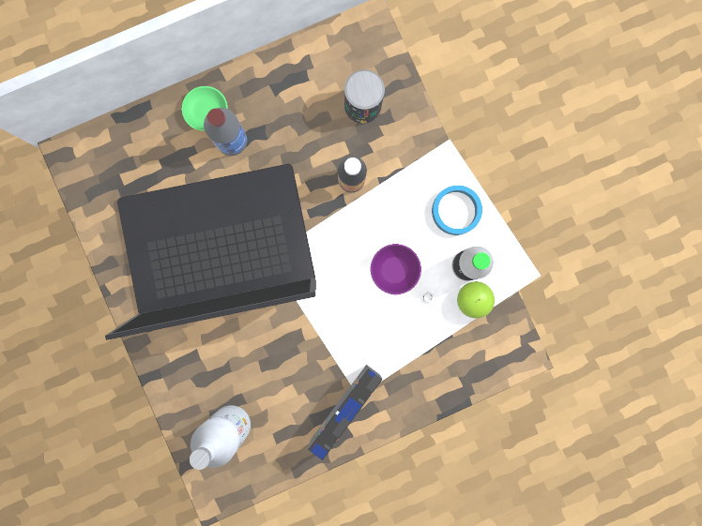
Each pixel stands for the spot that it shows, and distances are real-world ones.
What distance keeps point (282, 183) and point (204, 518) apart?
0.66m

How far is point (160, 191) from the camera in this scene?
1363 millimetres

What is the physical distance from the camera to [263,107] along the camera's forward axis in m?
1.39

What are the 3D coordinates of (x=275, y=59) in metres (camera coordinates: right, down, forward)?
(-0.151, -0.406, 1.395)

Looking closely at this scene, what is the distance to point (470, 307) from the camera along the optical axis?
4.297ft

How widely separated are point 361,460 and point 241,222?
3.774 ft

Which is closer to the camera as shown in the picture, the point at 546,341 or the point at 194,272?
the point at 194,272

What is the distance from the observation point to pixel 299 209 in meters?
1.36

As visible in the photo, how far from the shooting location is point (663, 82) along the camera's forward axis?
7.614 ft

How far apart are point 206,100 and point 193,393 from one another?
575 millimetres

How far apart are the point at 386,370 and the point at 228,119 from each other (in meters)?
0.56

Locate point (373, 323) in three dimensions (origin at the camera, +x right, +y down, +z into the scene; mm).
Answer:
(43, 117, 1366)

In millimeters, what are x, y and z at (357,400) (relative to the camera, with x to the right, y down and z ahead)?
(11, 250, 1267)

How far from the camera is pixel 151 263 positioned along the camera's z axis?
4.441 ft

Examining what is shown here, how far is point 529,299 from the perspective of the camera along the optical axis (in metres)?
2.27

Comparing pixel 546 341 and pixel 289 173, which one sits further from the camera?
pixel 546 341

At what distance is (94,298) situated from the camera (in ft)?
7.38

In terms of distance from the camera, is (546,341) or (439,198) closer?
(439,198)

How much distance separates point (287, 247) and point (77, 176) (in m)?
0.44

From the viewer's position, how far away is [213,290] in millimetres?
1353

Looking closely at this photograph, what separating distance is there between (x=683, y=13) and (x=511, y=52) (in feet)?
1.95
